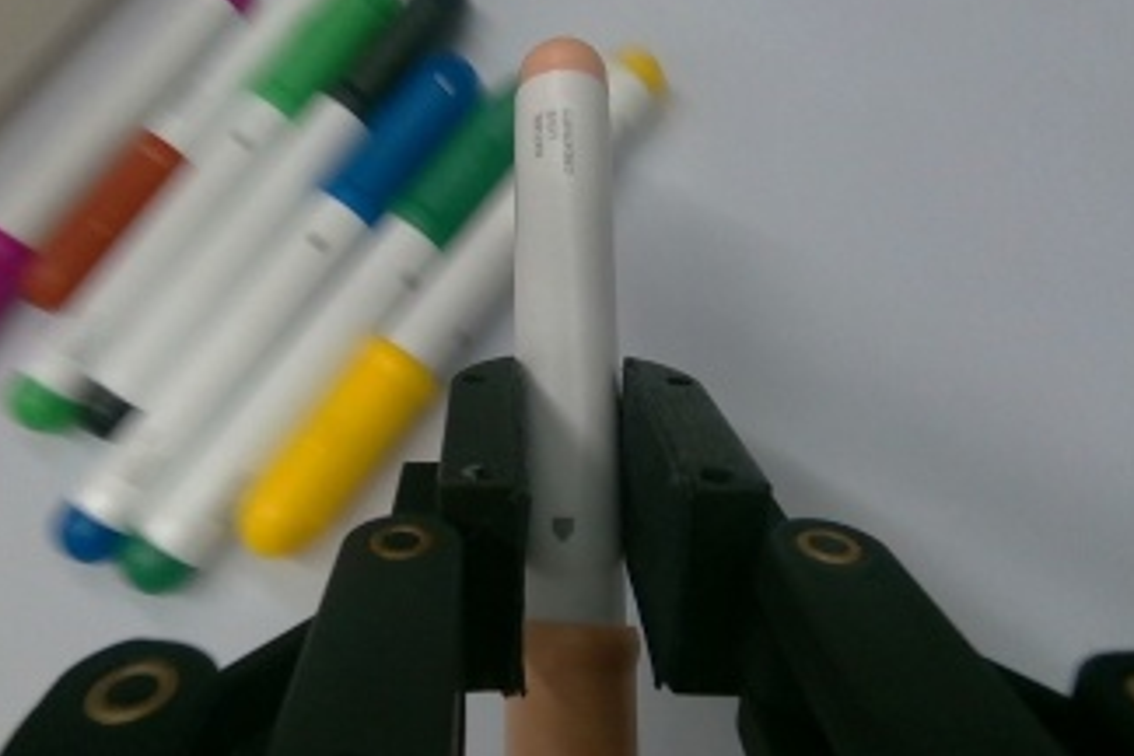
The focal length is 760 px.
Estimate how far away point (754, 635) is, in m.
0.071
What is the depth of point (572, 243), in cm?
10.8
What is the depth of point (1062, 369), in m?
0.149
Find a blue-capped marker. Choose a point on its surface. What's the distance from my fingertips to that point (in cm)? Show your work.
Where the fingertips would meet: at (553, 408), depth ≈ 11.2 cm
Blue-capped marker: at (435, 96), depth ≈ 17.5 cm
Forward = object depth - fingertip depth = 17.5 - 11.2 = 6.3 cm
Right of the fingertips ≈ -2.2 cm
Down from the fingertips ≈ -6.8 cm
Distance = √(forward² + right² + down²) = √(6.3² + (-2.2)² + (-6.8)²) = 9.5 cm
